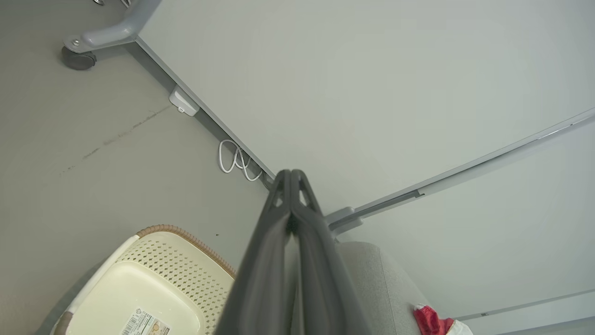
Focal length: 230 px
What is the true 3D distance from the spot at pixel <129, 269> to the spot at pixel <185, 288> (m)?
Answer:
0.113 m.
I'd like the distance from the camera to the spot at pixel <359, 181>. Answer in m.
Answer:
0.842 m.
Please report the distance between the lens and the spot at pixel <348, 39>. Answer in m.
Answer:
0.580 m.
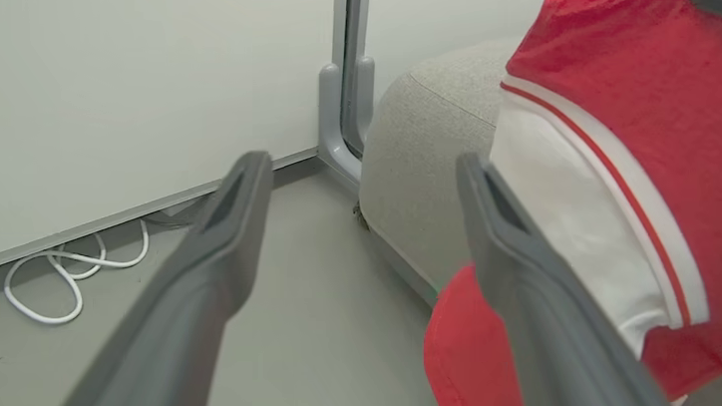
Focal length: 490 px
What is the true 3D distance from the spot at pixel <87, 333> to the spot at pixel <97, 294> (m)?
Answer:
0.065 m.
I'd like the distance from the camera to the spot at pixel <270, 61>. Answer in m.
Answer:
0.739 m.
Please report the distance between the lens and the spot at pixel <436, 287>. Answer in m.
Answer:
0.589 m.
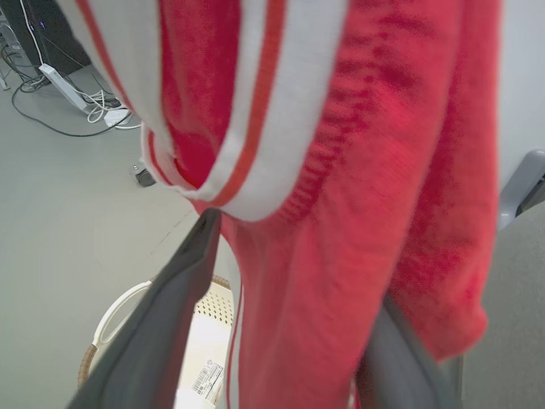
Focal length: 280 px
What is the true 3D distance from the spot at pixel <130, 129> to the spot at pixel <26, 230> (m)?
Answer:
0.519 m.
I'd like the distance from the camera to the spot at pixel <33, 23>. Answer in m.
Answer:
1.298 m.
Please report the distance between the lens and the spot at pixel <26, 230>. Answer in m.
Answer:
0.736 m.
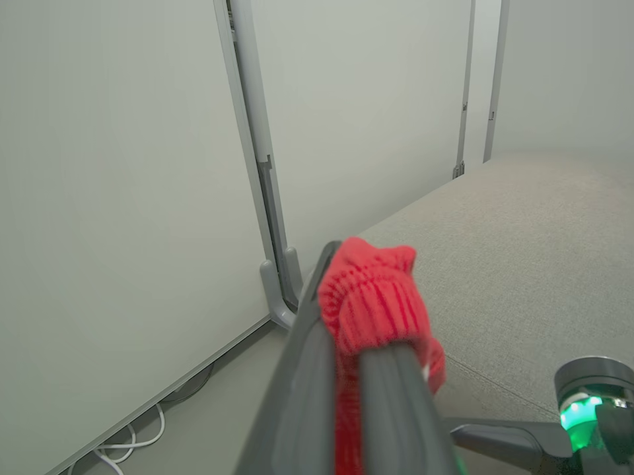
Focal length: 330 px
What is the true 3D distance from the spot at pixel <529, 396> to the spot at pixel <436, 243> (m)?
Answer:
0.294 m.
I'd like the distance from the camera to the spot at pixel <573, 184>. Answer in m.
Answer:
0.720 m.
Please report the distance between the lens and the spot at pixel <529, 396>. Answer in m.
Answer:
0.331 m.
